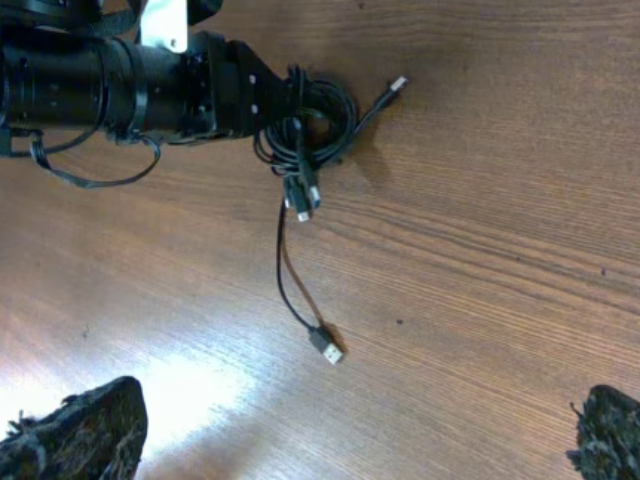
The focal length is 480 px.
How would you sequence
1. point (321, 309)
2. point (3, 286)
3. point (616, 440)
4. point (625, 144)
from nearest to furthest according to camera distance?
point (616, 440) → point (625, 144) → point (321, 309) → point (3, 286)

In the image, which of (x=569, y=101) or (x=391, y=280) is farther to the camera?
(x=391, y=280)

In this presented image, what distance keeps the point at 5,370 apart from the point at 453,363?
25.81 inches

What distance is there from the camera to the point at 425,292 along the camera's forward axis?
0.35 m

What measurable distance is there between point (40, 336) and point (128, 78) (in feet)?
1.63

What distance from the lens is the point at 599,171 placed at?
0.931 feet

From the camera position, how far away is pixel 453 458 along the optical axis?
12.70 inches

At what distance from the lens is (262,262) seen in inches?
17.54

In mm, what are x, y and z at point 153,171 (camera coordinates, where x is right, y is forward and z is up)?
(-184, 557, 77)

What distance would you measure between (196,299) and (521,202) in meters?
0.33

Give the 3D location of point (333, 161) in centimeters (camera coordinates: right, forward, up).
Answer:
(1.2, 40.5, 6.6)

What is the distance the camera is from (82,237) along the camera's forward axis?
0.63 meters

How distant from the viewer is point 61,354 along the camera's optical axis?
63.0 cm

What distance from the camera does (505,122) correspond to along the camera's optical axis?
0.32 metres

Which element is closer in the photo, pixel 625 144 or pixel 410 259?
pixel 625 144

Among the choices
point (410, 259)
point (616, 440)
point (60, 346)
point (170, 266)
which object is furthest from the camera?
point (60, 346)

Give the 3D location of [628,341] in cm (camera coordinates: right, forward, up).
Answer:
(18.2, 26.6, -6.0)

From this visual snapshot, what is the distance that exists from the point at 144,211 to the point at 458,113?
14.60 inches

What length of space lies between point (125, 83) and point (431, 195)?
8.40 inches

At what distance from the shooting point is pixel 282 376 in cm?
41.8

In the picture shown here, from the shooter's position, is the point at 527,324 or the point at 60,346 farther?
the point at 60,346

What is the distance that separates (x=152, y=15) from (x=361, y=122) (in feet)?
0.55

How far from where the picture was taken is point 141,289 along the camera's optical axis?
1.794 feet
